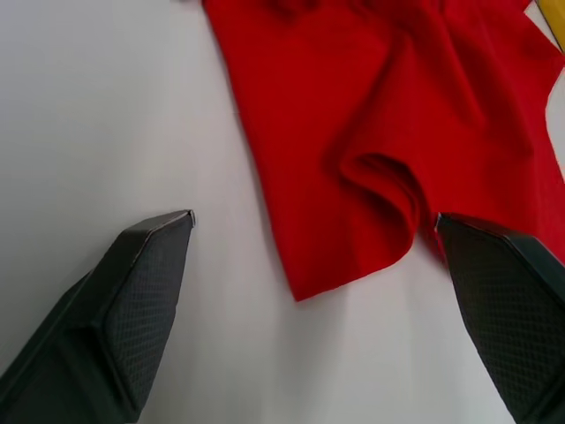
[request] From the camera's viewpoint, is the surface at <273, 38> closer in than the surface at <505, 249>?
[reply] No.
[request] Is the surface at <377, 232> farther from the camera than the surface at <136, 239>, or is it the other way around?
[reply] The surface at <377, 232>.
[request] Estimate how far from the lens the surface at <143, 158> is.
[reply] About 0.100 meters.
